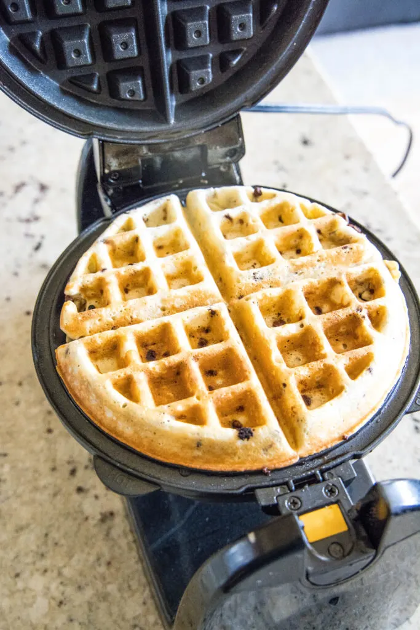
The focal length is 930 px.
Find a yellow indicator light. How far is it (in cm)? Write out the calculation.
Pixel: (323, 523)
Endpoints: (304, 528), (344, 517)
Apparent span = √((344 − 304)² + (528 − 517)²) = 41 px
Physical span ≈ 2.0 cm
Distance from the camera = focal length × physical span / apparent span = 930 × 2.0 / 41 = 45.4 cm
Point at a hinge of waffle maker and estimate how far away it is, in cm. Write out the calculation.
Pixel: (168, 165)
Endpoints: (98, 181), (243, 148)
Apparent span = √((243 − 98)² + (181 − 148)²) = 149 px
Physical span ≈ 9.2 cm
Distance from the camera = focal length × physical span / apparent span = 930 × 9.2 / 149 = 57.4 cm
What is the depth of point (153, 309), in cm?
51.0
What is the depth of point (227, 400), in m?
0.473
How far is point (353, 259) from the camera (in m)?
0.526
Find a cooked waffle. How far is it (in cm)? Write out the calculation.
Pixel: (195, 338)
Endpoints: (69, 336), (407, 323)
Apparent span = √((407 − 69)² + (336 − 323)²) = 338 px
Physical span ≈ 18.2 cm
Distance from the camera = focal length × physical span / apparent span = 930 × 18.2 / 338 = 50.1 cm
